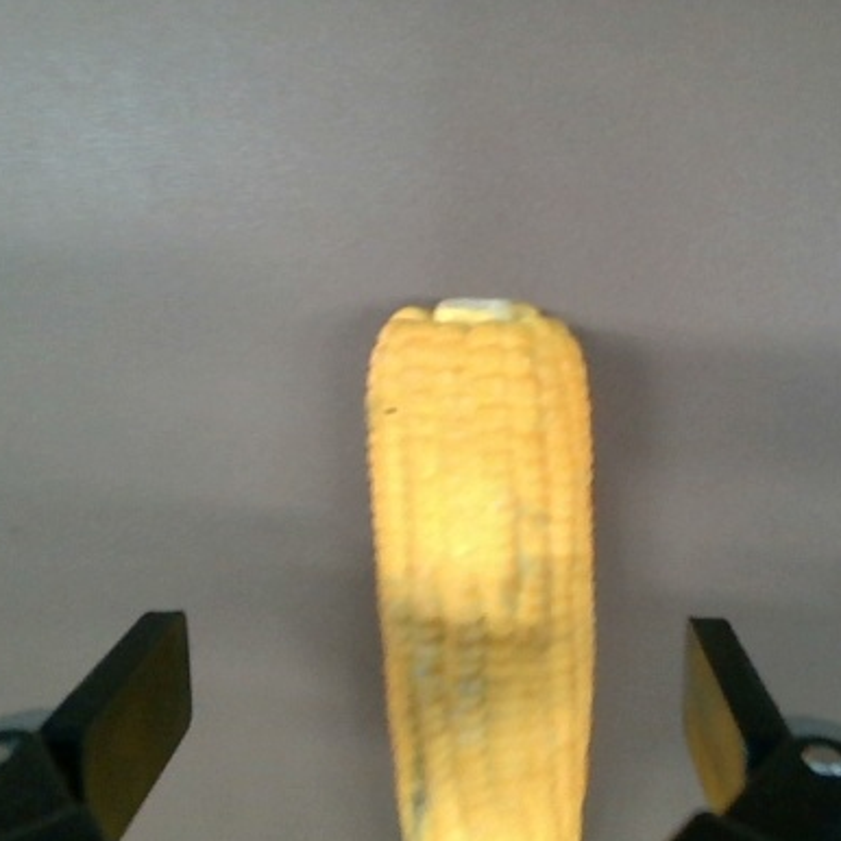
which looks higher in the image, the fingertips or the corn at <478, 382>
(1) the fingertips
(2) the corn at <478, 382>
2

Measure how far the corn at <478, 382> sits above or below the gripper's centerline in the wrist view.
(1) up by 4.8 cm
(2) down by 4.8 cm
1

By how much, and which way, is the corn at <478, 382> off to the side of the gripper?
Right by 0.6 cm.

